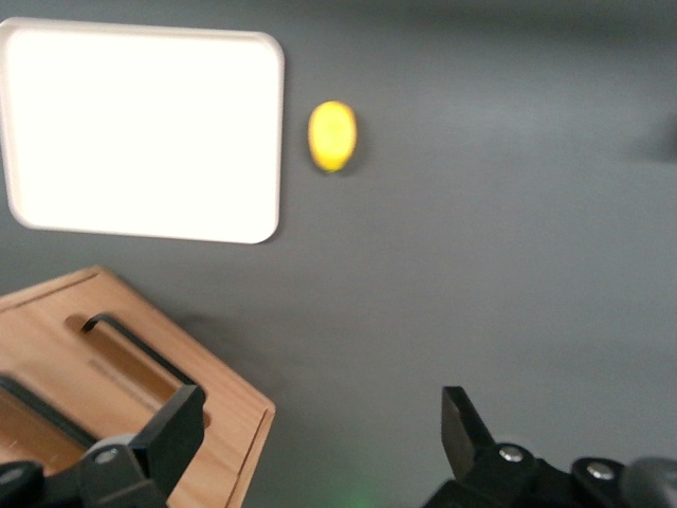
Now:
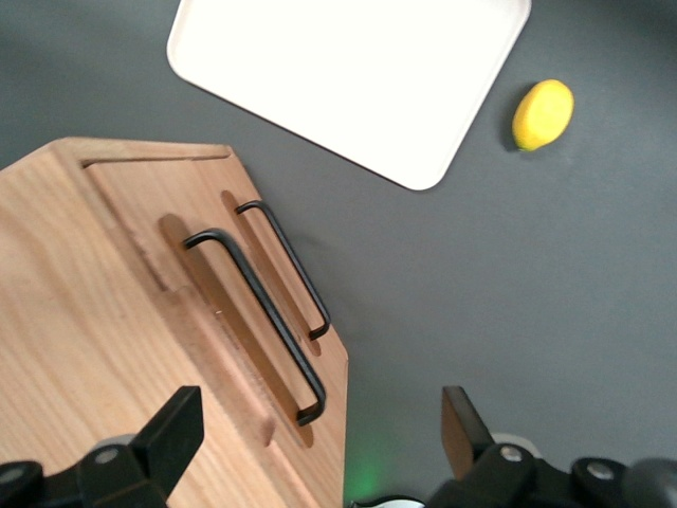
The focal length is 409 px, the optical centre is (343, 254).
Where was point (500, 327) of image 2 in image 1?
[401, 332]
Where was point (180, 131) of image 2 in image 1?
[55, 269]
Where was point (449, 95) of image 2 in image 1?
[252, 150]
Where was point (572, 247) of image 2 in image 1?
[429, 234]
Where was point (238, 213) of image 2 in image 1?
[87, 330]
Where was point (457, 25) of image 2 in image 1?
[231, 91]
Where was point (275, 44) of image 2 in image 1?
[95, 170]
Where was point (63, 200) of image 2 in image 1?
out of view
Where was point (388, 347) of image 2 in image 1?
[310, 387]
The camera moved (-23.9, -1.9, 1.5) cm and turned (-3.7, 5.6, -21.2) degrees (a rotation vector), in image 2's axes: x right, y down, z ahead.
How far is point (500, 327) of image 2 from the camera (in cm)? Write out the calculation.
Match in image 1: (401, 332)
Lens distortion: small
With the camera's turn undone = (401, 332) rotated by (3.7, -5.6, 21.2) degrees = (334, 313)
Parallax in x = 334 − 500 = -166 px
Pixels from centre = 334 − 343 = -9 px
Depth = (focal length × move right − pixels from centre × move ahead) / parallax = (409 × (-23.9) − (-9) × 1.5) / (-166) = (-9775.1 − (-13.5)) / (-166) = -9761.6 / (-166) = 58.8 cm
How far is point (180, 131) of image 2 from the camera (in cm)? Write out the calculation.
Match in image 1: (55, 269)
Lens distortion: small
With the camera's turn undone = (55, 269) rotated by (3.7, -5.6, 21.2) degrees = (9, 121)
Parallax in x = 9 − 180 = -171 px
Pixels from centre = 9 − 343 = -334 px
Depth = (focal length × move right − pixels from centre × move ahead) / parallax = (409 × (-23.9) − (-334) × 1.5) / (-171) = (-9775.1 − (-501)) / (-171) = -9274.1 / (-171) = 54.2 cm
